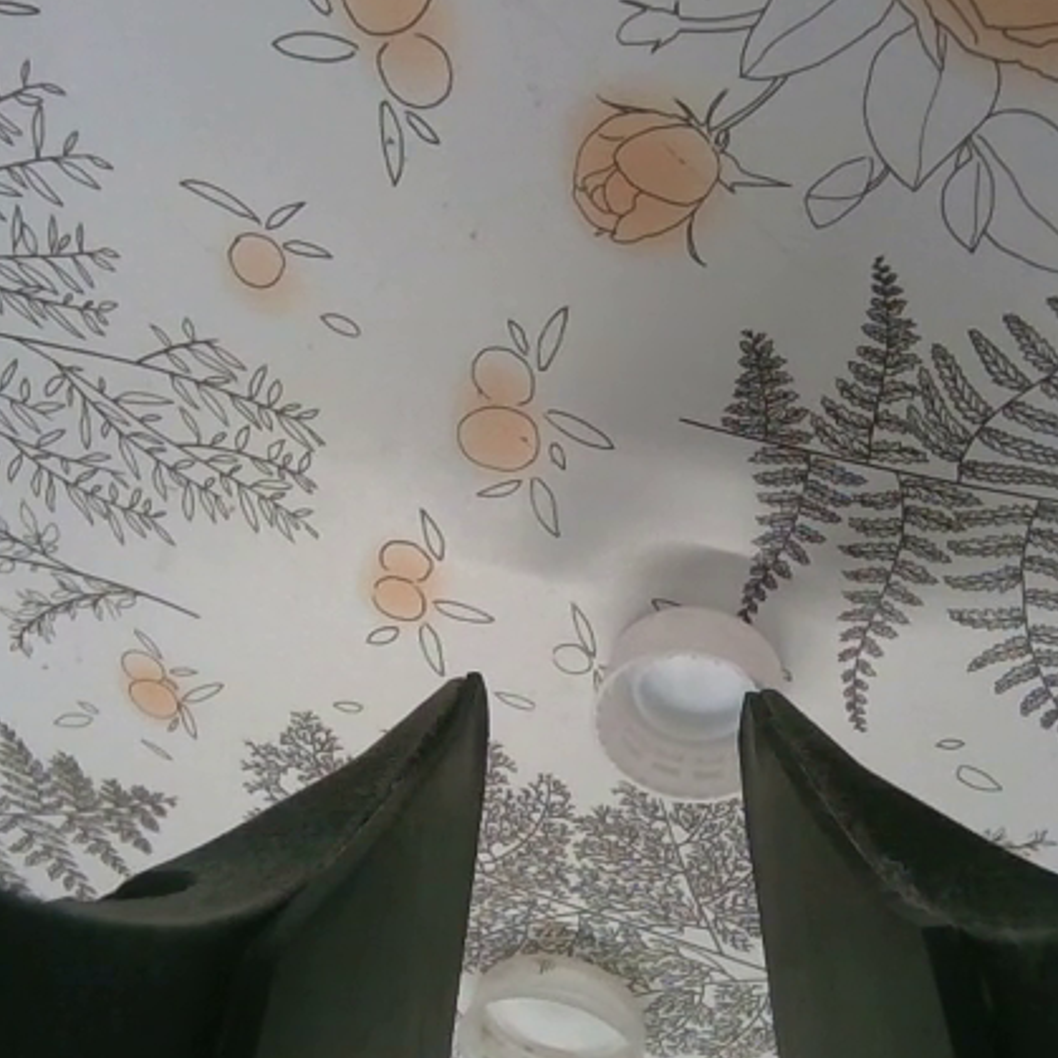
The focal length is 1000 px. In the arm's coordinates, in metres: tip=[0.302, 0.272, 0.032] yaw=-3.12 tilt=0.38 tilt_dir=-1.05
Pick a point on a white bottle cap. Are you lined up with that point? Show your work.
White bottle cap: pixel (554, 1034)
Going straight down, the gripper lands at: (632, 644)
Offset right in the picture ~ -0.018 m
Offset up in the picture ~ -0.115 m
Picture right, in the arm's axes = (cos(yaw), sin(yaw)) = (cos(-3.12), sin(-3.12)) = (-1.000, -0.022)
Picture up, in the arm's axes = (-sin(yaw), cos(yaw)) = (0.022, -1.000)
Move = offset right * picture right + offset up * picture up = -0.018 * (-1.000, -0.022) + (-0.115) * (0.022, -1.000) = (0.015, 0.115) m
New position = tip + move = (0.302, 0.272) + (0.015, 0.115) = (0.317, 0.387) m
Distance to move = sqrt(0.015**2 + 0.115**2) = 0.116 m
Lined up (within 0.02 m)? 0.116 >= 0.02, so no
